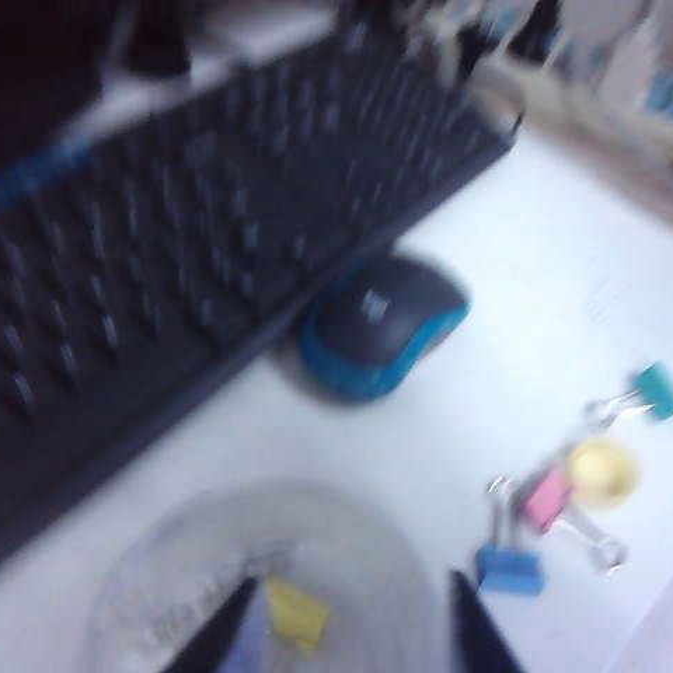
how far do the fingers have to go forward to get to the mouse at x=377, y=303
[A] 192 mm
[B] 304 mm
A
